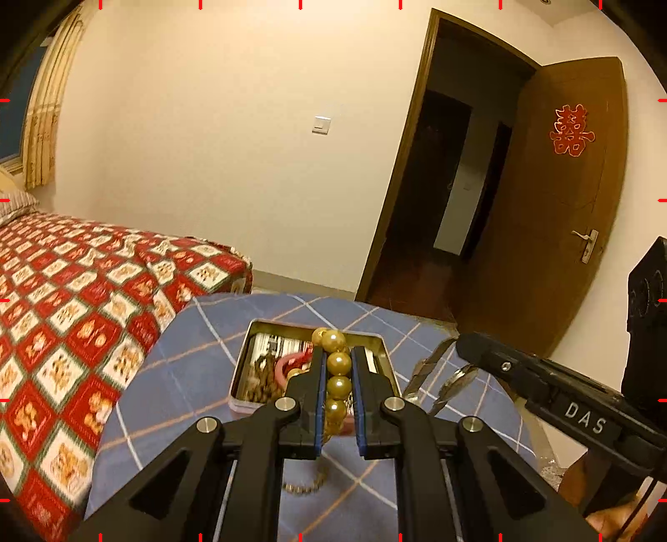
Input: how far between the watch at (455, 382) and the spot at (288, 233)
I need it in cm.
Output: 142.5 cm.
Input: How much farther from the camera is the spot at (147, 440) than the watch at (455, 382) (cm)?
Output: 3.5 cm.
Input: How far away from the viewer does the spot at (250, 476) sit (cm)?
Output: 4.7 cm.
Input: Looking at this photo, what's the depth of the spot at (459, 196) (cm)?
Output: 281.8 cm.
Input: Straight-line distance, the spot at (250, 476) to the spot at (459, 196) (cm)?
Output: 339.7 cm.
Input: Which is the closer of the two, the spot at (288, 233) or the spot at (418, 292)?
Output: The spot at (288, 233).
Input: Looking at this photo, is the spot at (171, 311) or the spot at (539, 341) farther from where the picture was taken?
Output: The spot at (539, 341).
